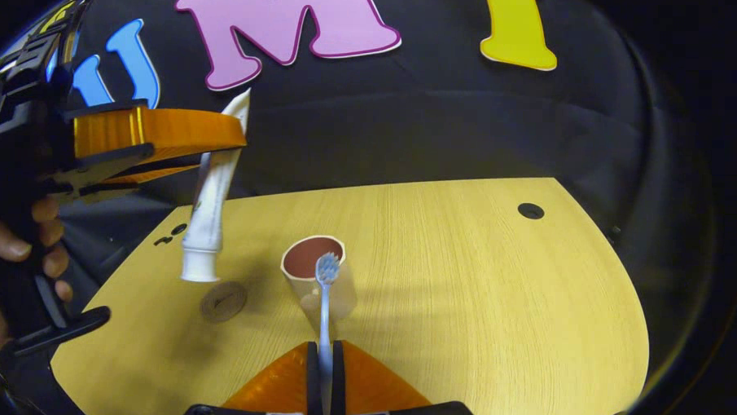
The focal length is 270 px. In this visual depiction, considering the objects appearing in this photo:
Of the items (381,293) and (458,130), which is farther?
(458,130)

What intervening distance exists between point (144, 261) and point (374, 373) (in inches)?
26.80

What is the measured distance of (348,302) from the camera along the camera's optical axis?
0.307 metres

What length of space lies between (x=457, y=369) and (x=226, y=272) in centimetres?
41.6

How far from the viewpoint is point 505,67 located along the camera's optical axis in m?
0.369

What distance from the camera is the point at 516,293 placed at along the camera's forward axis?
298 millimetres

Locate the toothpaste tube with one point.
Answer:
(211, 204)

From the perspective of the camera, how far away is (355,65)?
389mm

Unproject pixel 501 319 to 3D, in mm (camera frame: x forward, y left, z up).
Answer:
(270, -174, -150)

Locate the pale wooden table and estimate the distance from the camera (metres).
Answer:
(493, 293), 0.307 metres

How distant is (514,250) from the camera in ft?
1.206

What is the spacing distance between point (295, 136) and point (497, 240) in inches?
17.04

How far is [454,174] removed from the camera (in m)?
0.563

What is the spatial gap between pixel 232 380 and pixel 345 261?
23.0 centimetres

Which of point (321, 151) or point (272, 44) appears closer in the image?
point (272, 44)

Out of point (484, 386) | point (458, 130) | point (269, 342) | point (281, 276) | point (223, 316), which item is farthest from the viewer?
point (458, 130)

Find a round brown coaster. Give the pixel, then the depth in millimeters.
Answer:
[224,301], 351 millimeters

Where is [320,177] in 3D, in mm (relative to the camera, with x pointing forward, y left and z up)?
(583, 107, 78)

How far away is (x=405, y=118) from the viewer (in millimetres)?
467

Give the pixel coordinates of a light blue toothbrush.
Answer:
(325, 311)

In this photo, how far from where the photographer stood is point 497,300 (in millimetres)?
296
